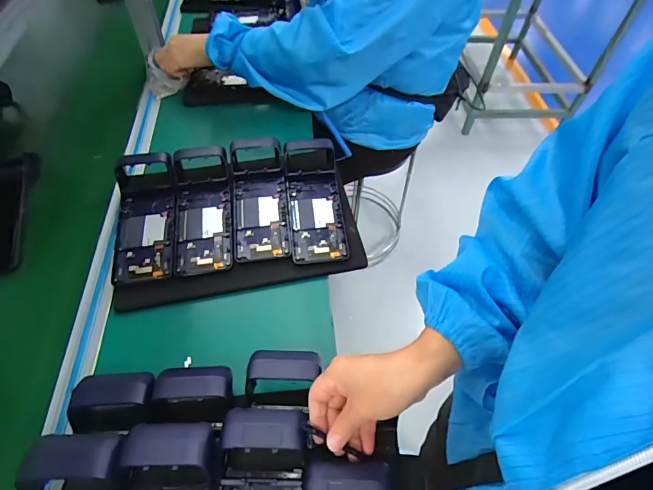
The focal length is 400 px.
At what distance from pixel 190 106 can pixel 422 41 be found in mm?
471

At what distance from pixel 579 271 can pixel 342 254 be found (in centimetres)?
38.5

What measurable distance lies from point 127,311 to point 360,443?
0.35 meters

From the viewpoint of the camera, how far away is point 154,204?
0.62 metres

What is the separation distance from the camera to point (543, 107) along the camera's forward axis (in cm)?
205.5

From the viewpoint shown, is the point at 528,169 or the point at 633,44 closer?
the point at 528,169

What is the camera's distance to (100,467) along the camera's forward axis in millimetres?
350

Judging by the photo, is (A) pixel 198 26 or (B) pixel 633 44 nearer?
(A) pixel 198 26

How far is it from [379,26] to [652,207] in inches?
24.05

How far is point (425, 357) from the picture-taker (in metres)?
0.34

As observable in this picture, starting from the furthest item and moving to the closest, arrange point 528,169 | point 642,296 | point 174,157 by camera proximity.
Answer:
1. point 174,157
2. point 528,169
3. point 642,296

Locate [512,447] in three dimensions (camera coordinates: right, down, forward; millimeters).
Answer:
(96, 104, 207)

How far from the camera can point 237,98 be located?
821 millimetres

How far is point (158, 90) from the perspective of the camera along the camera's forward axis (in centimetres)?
83.7

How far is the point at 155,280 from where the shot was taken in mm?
547

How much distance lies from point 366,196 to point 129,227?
1199 mm

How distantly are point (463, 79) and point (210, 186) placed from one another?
0.72m

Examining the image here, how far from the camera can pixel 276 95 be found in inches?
30.27

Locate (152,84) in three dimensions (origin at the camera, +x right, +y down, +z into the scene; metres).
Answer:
(-0.361, -0.332, 0.834)

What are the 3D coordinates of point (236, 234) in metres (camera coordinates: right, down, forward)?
(-0.135, -0.016, 0.599)

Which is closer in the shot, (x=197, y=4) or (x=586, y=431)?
(x=586, y=431)

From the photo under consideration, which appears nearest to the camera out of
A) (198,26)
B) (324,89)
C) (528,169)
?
(528,169)

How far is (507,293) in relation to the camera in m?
0.32
